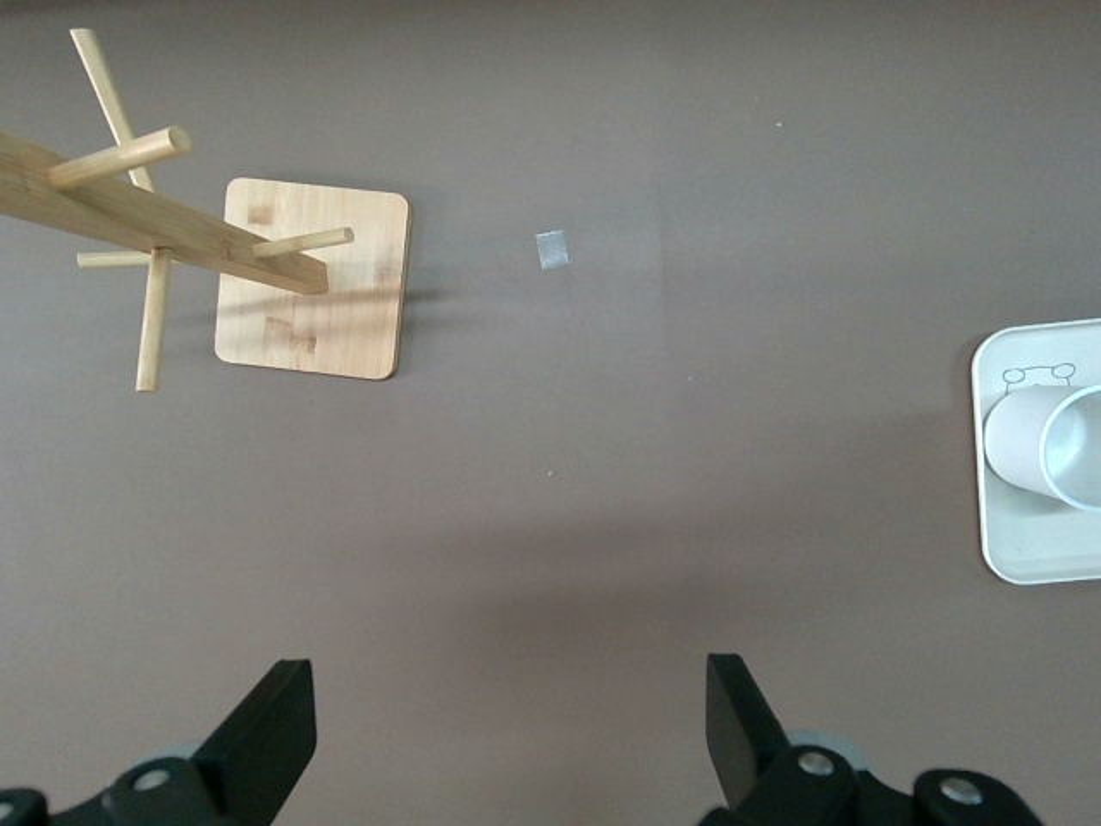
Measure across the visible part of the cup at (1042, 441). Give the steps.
Physical size ~ 8.6 cm
Edge pixels: (1042, 386), (1042, 494)
Size in pixels = 494 - 386 = 108 px
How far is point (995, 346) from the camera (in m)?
0.555
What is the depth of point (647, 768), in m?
0.602
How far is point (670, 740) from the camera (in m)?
0.599
